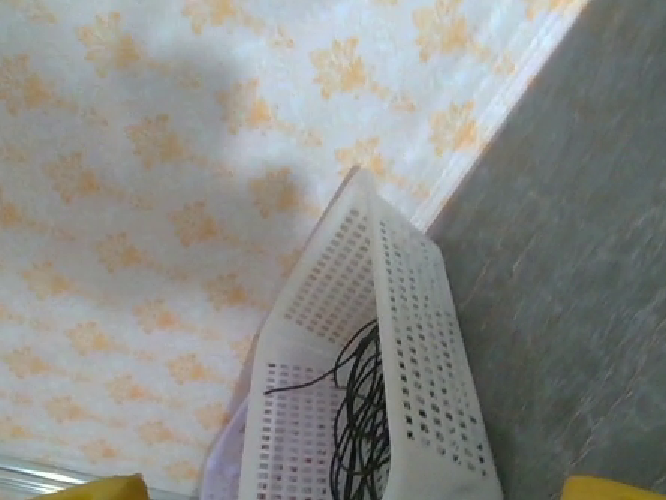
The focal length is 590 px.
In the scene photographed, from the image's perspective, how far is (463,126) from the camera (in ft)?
1.850

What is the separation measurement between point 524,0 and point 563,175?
168 millimetres

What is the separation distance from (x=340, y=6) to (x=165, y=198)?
0.834ft

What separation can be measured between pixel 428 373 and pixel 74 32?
0.406 metres

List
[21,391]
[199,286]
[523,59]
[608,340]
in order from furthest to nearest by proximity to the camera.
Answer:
[21,391]
[199,286]
[523,59]
[608,340]

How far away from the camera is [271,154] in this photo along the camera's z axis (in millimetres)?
579

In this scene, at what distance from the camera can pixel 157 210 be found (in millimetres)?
611

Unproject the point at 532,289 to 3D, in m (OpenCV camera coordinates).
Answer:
(0.145, 0.029, 0.420)

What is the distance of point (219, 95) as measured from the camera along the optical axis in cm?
54.3

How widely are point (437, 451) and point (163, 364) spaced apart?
0.491 meters

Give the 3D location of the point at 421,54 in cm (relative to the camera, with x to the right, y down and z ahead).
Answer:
(7.8, -17.2, 52.6)

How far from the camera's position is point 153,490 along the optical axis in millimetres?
894

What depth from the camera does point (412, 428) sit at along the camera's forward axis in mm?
325

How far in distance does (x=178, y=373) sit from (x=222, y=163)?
1.014 ft

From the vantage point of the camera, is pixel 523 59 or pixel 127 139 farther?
pixel 127 139

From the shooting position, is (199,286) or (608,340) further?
(199,286)

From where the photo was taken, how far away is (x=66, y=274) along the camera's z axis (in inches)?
25.79

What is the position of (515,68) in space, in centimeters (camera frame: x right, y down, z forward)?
(16.5, -16.4, 53.3)

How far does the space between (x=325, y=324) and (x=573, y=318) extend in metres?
0.328

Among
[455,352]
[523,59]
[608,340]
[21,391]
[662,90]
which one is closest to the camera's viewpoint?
[608,340]

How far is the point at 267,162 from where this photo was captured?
583mm

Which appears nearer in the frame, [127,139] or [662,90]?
[662,90]

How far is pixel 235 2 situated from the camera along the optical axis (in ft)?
1.635
